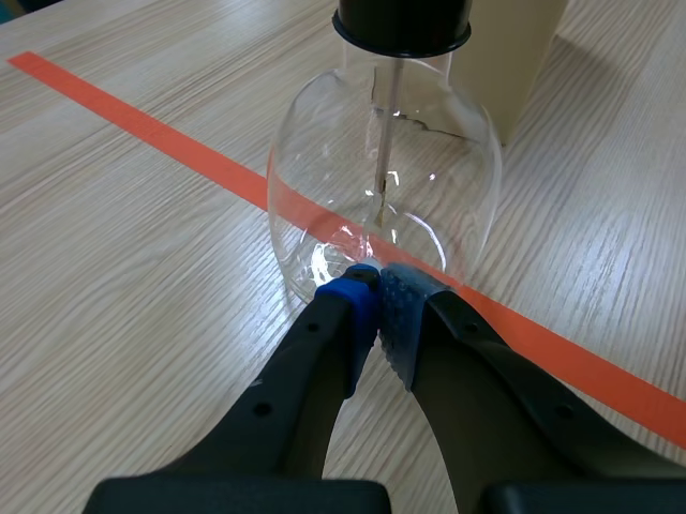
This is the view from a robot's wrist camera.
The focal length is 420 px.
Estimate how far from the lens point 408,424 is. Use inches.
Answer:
6.6in
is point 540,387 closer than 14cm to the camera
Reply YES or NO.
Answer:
YES
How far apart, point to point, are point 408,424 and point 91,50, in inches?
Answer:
14.6in
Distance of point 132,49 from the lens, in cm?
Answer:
33.7cm
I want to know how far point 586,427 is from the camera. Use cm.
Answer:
6.3cm
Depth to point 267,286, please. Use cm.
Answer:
20.5cm
